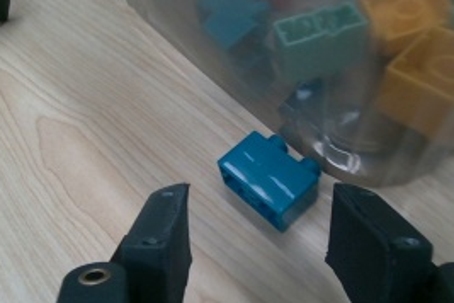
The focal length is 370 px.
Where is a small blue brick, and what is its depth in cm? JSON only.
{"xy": [267, 176], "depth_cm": 12.6}
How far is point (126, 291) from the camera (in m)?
0.064
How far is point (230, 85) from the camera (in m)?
0.169
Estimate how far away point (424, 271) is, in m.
0.069
